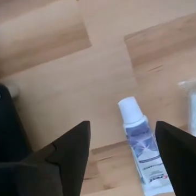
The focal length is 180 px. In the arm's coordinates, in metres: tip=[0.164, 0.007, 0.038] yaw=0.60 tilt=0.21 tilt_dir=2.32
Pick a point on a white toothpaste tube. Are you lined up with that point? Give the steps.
White toothpaste tube: pixel (142, 144)
Spot straight below the gripper: (121, 114)
Offset right in the image: about 0.018 m
Offset up in the image: about -0.027 m
Image right, in the arm's axes = (cos(yaw), sin(yaw)) = (cos(0.60), sin(0.60)) = (0.825, 0.565)
Image up, in the arm's axes = (-sin(yaw), cos(yaw)) = (-0.565, 0.825)
Move = offset right * image right + offset up * image up = 0.018 * (0.825, 0.565) + (-0.027) * (-0.565, 0.825) = (0.030, -0.012) m
Goal = tip + move = (0.164, 0.007) + (0.030, -0.012) = (0.194, -0.005) m
Distance to move = sqrt(0.030^2 + (-0.012)^2) = 0.032 m
Lined up (within 0.02 m)? 0.032 >= 0.02, so no
